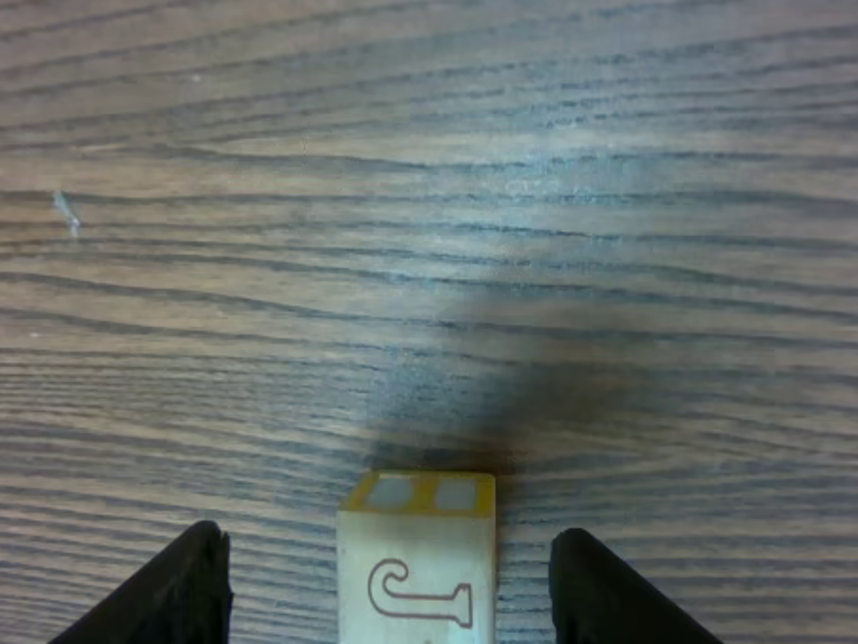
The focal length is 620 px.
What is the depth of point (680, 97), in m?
0.132
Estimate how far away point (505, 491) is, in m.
0.142
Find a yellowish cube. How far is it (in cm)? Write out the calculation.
Location: (416, 515)
Opposite edges: (338, 572), (494, 572)
Size in pixels = 494 - 338 = 156 px
Actual size ≈ 2.9 cm
Distance from the camera = focal length * actual size / size in pixels = 620 * 2.9 / 156 = 11.5 cm
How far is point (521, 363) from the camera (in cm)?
14.0
